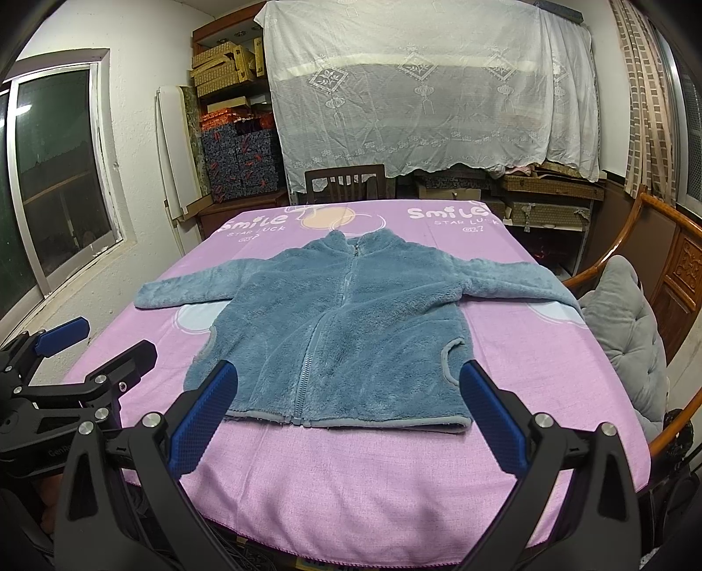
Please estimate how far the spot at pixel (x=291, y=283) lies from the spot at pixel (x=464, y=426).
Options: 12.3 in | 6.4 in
12.3 in
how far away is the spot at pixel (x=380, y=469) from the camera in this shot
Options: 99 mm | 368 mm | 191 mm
191 mm
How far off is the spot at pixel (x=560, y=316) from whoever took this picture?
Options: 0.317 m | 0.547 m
0.317 m
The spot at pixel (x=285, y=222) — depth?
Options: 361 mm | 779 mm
779 mm
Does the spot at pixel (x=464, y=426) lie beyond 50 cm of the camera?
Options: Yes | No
No
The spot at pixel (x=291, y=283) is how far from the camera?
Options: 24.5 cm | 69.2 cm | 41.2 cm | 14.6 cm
41.2 cm
